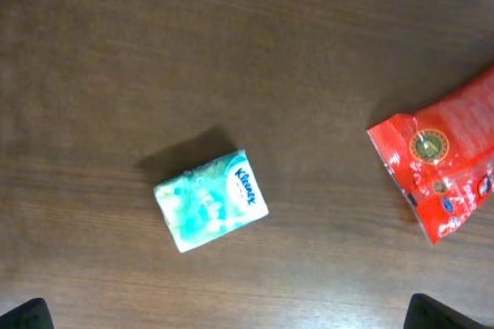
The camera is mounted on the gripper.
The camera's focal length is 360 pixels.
In which lateral direction, left or right, does the red snack bag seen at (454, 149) sit relative to the gripper?
Right.
If the end effector travels 10 centimeters straight along where it's pointed, does it stop short of the red snack bag? Yes or no?
Yes.
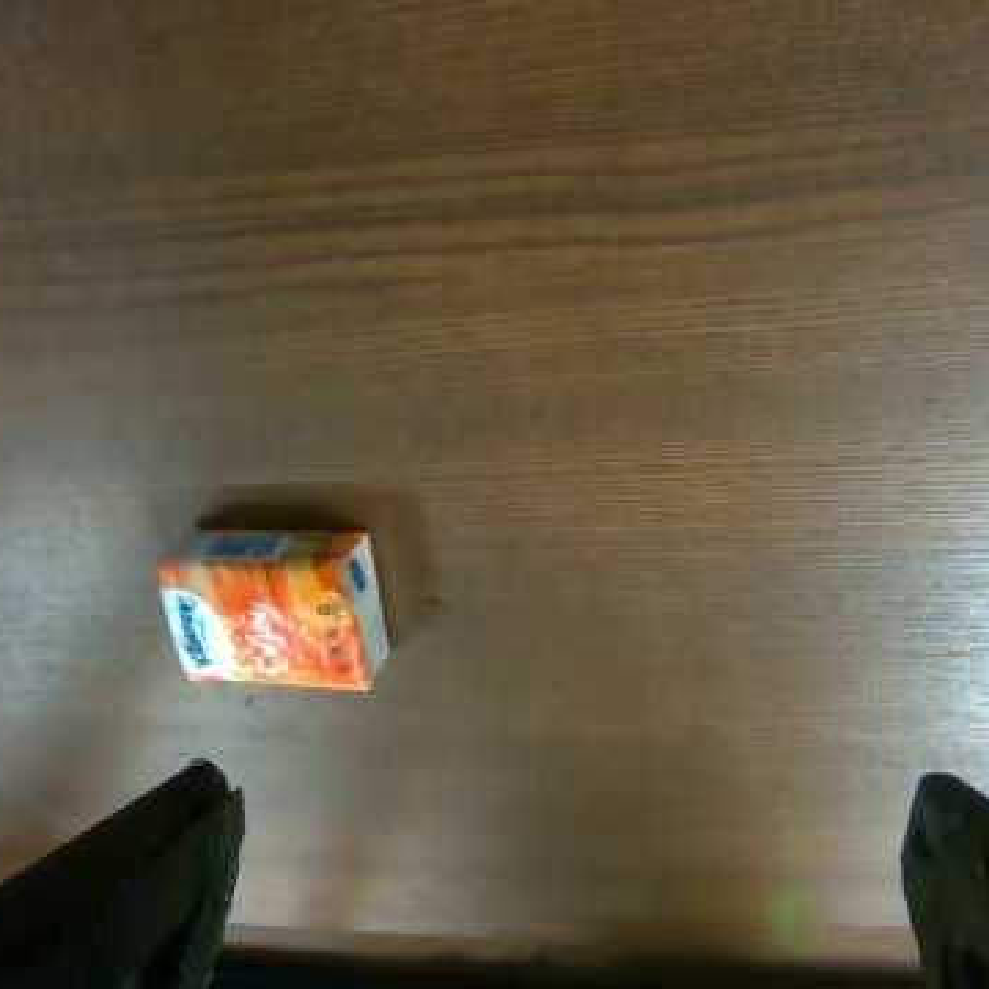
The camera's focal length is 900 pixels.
In which lateral direction, left or right, does the orange wrapper sit relative to the gripper?
Left.
If the end effector travels 30 centimeters straight along where it's pointed, does it stop short of the orange wrapper? Yes or no?
No.
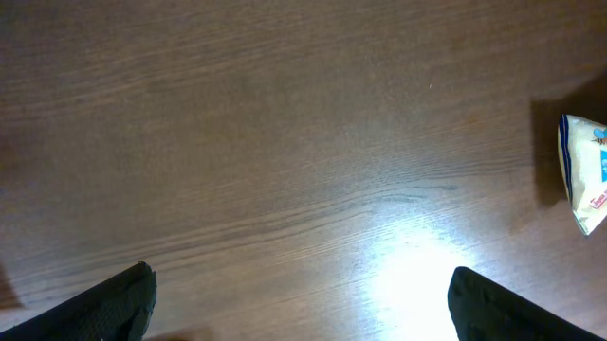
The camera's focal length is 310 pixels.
In which lateral direction, left or right, does the bag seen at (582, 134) sit relative to the gripper?
Right.
